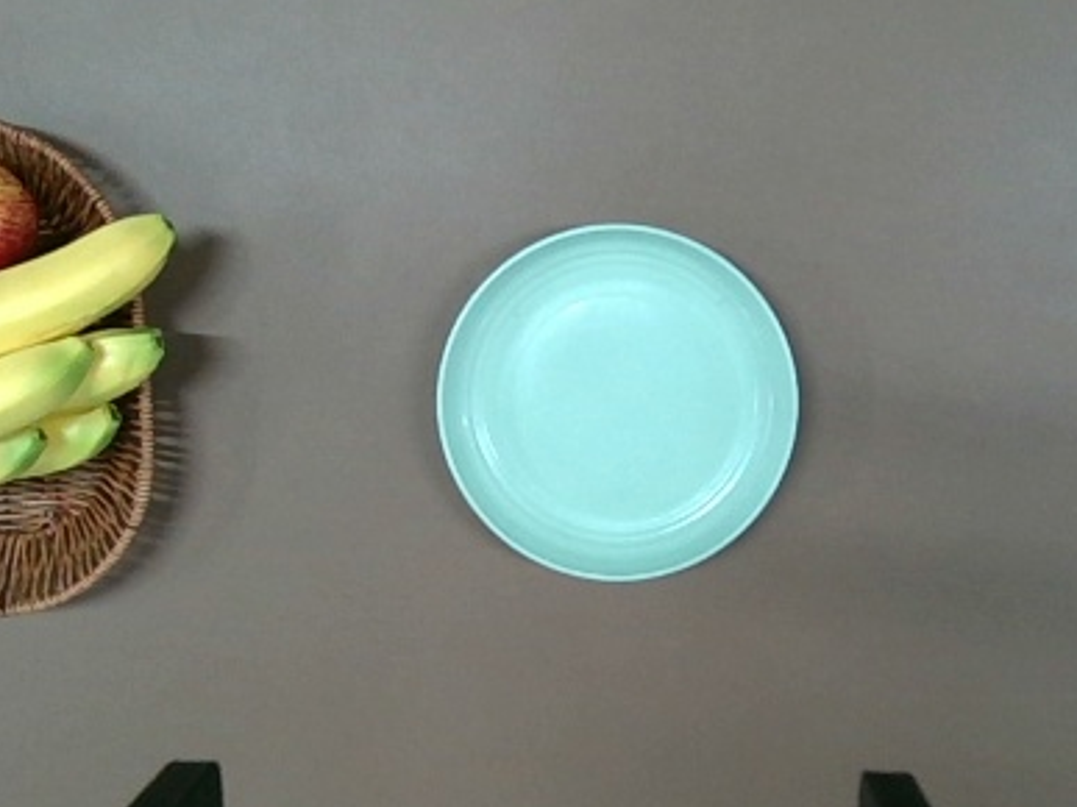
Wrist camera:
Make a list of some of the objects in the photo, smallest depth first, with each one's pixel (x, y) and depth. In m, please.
1. yellow banana: [123, 357]; 0.559 m
2. yellow banana: [70, 441]; 0.576 m
3. turquoise plate: [616, 402]; 0.612 m

